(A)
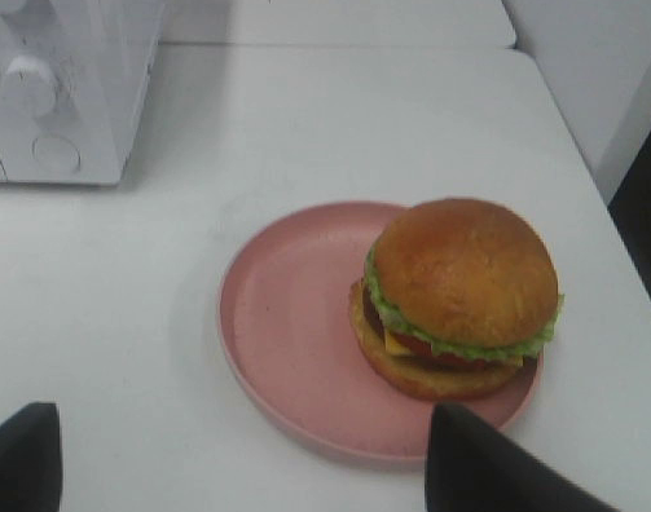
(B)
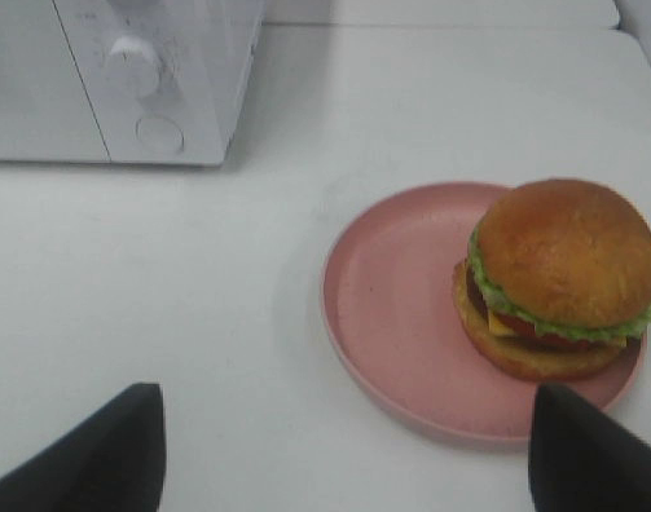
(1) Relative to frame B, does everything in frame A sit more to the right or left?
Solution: Left
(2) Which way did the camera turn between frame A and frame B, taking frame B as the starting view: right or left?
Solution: Right
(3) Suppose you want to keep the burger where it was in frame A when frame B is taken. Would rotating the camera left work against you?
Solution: Yes
